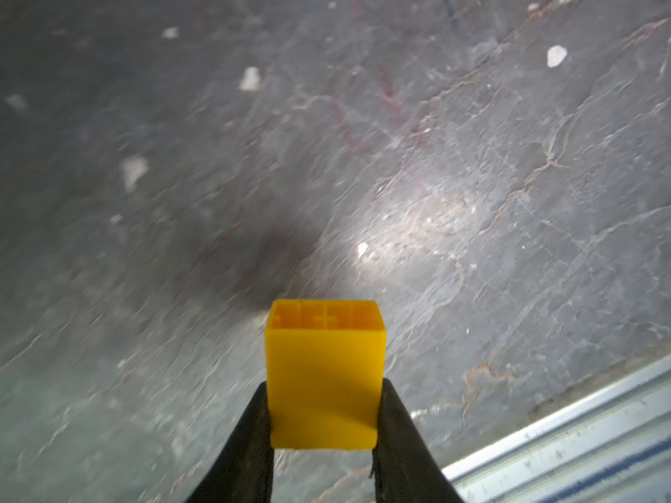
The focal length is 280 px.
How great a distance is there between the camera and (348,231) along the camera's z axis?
0.380 ft

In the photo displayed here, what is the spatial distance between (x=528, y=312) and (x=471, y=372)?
0.039 metres

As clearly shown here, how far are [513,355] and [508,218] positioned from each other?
0.222 feet

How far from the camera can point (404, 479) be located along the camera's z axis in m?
0.063

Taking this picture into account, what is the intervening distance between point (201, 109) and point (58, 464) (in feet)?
0.557

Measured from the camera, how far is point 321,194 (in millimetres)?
110

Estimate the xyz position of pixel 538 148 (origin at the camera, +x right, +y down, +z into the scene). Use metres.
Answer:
(0.081, -0.039, 0.115)

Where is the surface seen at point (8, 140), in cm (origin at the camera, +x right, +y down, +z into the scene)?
(-11.2, -3.6, 9.0)

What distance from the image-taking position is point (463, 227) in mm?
122

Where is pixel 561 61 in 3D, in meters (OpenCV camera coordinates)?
(0.084, -0.067, 0.106)

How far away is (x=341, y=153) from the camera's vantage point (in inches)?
4.17

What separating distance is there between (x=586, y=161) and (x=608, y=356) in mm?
100

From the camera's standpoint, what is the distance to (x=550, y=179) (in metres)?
0.120

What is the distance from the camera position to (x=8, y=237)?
10.0 cm

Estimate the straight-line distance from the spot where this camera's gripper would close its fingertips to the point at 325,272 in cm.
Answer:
4.5

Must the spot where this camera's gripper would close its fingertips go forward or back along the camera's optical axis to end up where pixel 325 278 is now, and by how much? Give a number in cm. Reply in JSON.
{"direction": "forward", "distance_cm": 2.4}

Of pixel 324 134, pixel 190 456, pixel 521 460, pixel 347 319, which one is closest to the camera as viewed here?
pixel 347 319

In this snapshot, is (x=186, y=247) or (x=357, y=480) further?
(x=357, y=480)

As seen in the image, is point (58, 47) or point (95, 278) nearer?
point (58, 47)

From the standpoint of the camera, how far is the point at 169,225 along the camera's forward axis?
10.6 cm

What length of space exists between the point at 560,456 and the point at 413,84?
20.9 cm

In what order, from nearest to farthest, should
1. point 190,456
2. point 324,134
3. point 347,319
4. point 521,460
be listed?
point 347,319, point 324,134, point 190,456, point 521,460

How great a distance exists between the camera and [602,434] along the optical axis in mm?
171

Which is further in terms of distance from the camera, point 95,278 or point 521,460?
point 521,460

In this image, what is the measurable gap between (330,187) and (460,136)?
0.054m

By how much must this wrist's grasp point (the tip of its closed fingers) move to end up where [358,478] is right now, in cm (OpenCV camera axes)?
(1.6, 7.0, 6.3)

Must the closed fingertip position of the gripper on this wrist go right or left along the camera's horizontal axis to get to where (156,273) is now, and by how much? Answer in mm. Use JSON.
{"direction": "left", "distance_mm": 68}
